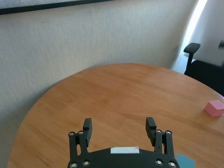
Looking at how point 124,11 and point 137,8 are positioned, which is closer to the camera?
point 124,11

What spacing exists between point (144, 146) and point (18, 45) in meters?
0.41

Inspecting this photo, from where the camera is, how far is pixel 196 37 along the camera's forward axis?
1.21 m

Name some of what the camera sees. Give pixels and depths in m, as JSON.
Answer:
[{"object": "black office chair", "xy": [192, 52], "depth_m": 1.101}]

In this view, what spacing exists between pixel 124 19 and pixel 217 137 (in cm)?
53.8

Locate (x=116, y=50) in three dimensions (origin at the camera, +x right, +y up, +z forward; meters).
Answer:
(0.029, 0.169, 0.658)

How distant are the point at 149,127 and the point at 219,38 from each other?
52.58 inches

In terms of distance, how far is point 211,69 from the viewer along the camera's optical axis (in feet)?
3.87

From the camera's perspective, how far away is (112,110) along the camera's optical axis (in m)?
0.39

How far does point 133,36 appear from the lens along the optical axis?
705 mm

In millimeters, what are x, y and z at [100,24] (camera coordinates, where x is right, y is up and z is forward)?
(-39, 236, 529)

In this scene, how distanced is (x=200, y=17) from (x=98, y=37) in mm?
1048

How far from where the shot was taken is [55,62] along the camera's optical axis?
18.45 inches

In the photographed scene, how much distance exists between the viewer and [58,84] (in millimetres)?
493

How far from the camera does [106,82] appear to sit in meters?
0.50

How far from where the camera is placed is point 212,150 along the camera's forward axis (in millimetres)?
294

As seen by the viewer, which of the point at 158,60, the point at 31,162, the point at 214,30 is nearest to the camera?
the point at 31,162

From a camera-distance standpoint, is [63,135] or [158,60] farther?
[158,60]
